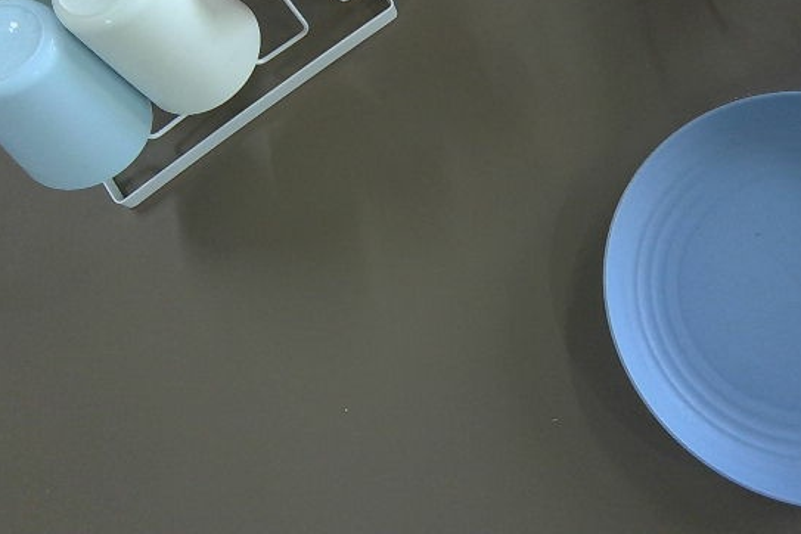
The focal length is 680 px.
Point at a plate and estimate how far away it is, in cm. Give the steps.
Position in the image: (761, 260)
Edge pixels: (760, 96), (760, 491)
Size in the image = 491 - 96 = 395 px
Physical size ~ 21.9 cm
Depth = focal length * physical size / size in the image = 680 * 21.9 / 395 = 37.7 cm
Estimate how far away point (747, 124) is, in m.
0.41
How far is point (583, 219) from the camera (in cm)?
42.7
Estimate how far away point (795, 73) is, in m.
0.43
